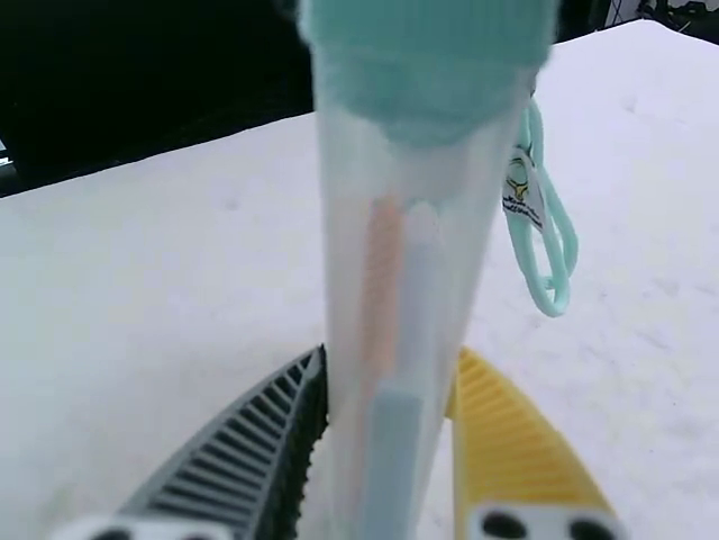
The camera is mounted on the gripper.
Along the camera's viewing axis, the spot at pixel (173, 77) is 56.8 cm out.
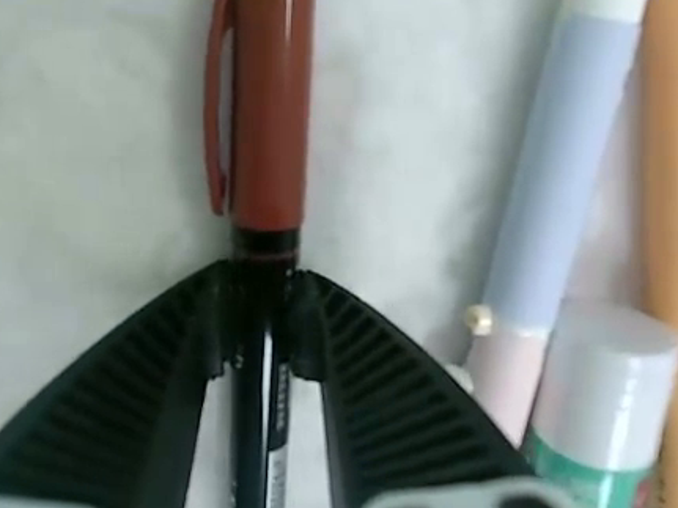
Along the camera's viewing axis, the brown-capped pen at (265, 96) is 11.1 cm out.
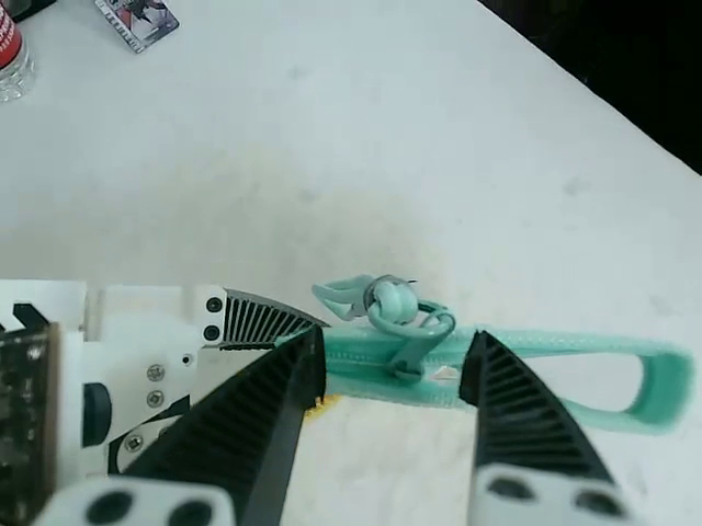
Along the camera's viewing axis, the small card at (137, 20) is 42.3 cm out.
